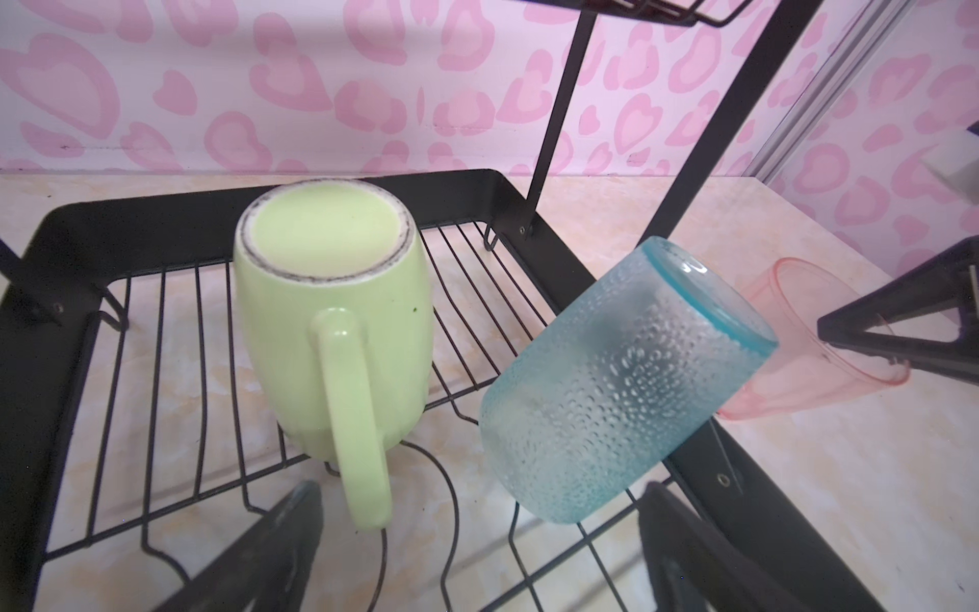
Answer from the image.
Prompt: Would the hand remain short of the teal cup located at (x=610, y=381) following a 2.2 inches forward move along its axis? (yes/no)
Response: No

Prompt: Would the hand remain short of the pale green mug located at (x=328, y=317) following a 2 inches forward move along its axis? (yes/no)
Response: No

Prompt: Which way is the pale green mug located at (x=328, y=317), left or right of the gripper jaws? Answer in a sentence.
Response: The pale green mug located at (x=328, y=317) is positioned to the gripper's left.

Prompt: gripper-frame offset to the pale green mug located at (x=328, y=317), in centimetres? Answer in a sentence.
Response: Measured from the fingertips in the end effector's frame, the pale green mug located at (x=328, y=317) lies 4.5 centimetres to the left, 3.7 centimetres up and 3.2 centimetres forward.

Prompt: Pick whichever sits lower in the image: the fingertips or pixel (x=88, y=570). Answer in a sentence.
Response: In the image, pixel (x=88, y=570) appears lower than the fingertips.

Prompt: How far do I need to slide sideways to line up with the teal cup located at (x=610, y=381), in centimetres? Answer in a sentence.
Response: The left-right offset of the teal cup located at (x=610, y=381) with respect to the end effector is 5.2 centimetres to the right.

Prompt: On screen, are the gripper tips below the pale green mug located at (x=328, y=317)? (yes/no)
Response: Yes.

